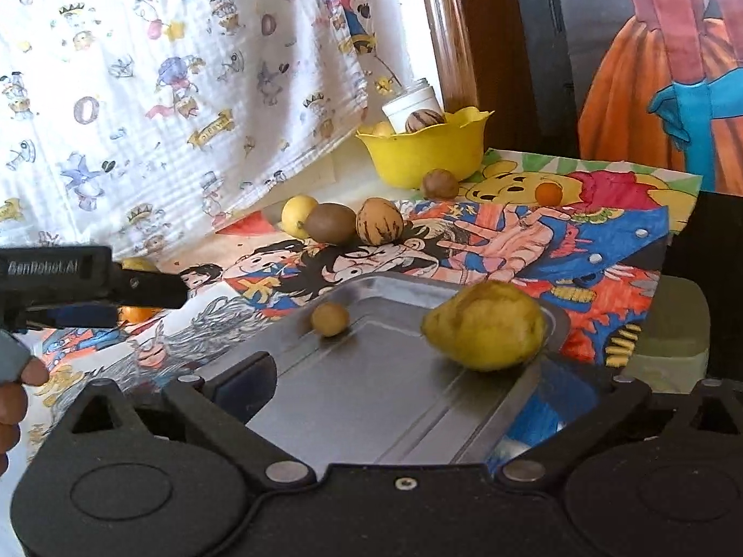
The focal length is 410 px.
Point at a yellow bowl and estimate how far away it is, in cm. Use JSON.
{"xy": [451, 147], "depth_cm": 53.8}
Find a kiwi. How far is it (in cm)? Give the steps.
Location: (331, 223)
Edge pixels: (329, 243), (331, 203)
Apparent size = √((331 − 329)² + (243 − 203)²) = 40 px
True size ≈ 4.7 cm
Depth = focal length × true size ÷ apparent size = 410 × 4.7 ÷ 40 = 48.2 cm
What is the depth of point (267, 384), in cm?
11.6
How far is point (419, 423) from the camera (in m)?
0.204
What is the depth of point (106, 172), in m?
0.372
